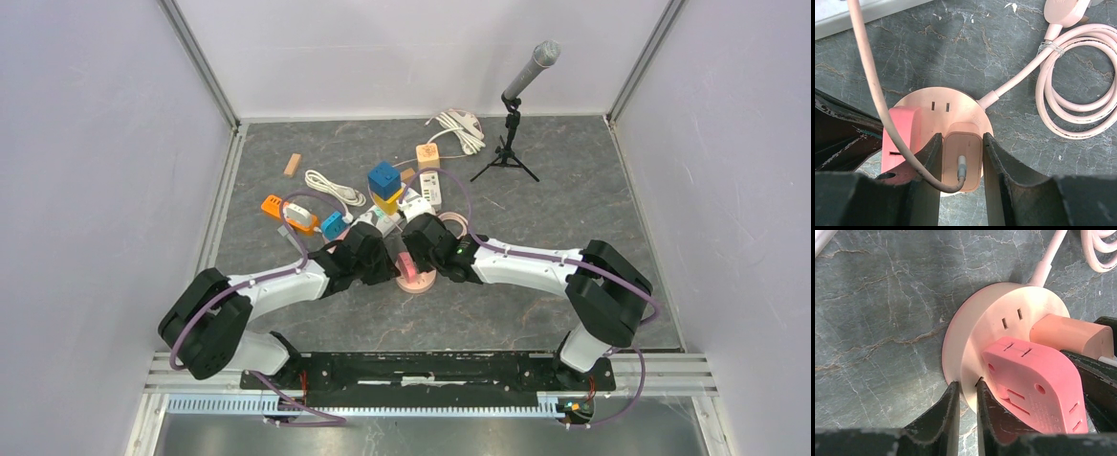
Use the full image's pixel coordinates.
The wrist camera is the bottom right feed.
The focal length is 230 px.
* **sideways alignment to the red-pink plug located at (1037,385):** Right 3 cm
